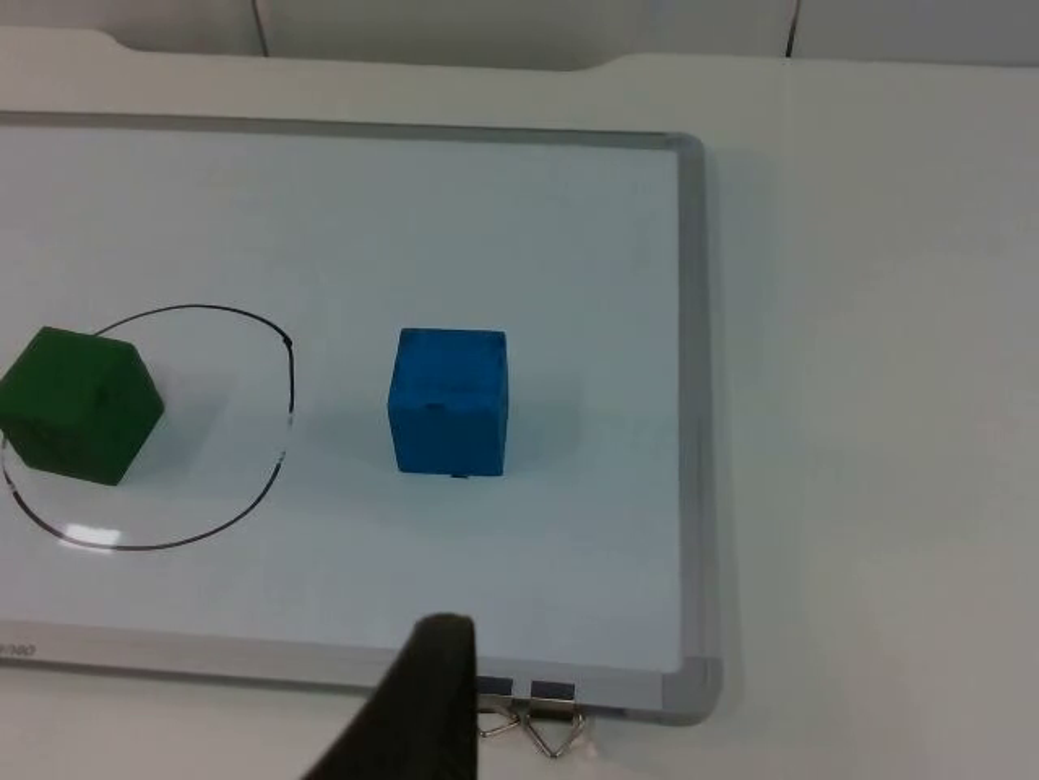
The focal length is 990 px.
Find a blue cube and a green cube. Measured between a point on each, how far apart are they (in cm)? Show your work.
Blue cube: at (448, 389), depth ~ 43.3 cm
Green cube: at (81, 405), depth ~ 43.8 cm
Offset across the image ~ 16.1 cm
Depth offset = 43.8 - 43.3 = 0.5 cm
Distance = sqrt(offset across the image**2 + depth offset**2) = sqrt(16.1**2 + 0.5**2) = 16.1 cm
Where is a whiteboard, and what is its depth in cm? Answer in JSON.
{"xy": [265, 259], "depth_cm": 57.4}
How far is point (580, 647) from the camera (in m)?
0.409
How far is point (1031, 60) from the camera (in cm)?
70.8
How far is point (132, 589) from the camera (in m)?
0.436
